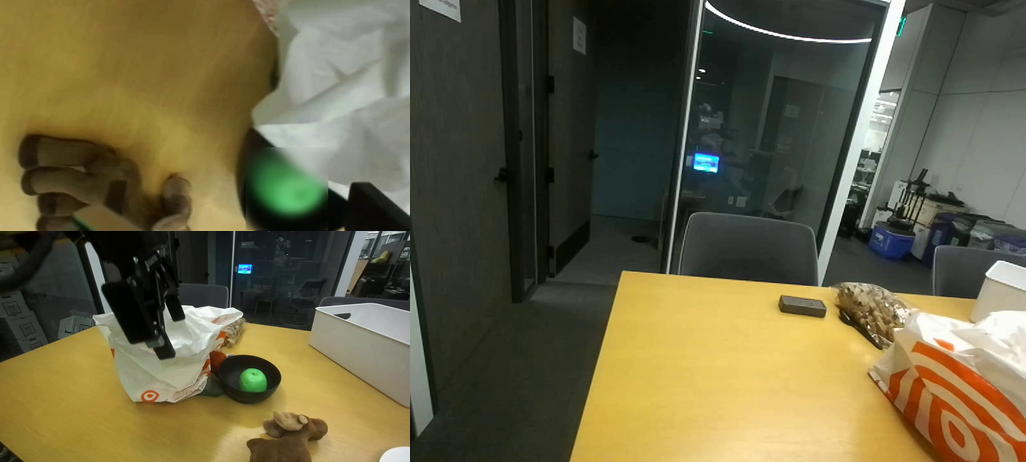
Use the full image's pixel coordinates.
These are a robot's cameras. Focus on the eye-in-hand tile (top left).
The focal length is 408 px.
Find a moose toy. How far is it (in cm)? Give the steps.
Location: (66, 181)
Endpoints: (21, 184), (191, 201)
Apparent size = √((191 - 21)² + (201 - 184)²) = 171 px
Real size ≈ 19.0 cm
Distance = focal length × real size / apparent size = 408 × 19.0 / 171 = 45.3 cm
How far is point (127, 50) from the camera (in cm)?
38.4
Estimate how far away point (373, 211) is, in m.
0.143
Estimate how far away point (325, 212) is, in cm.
47.7
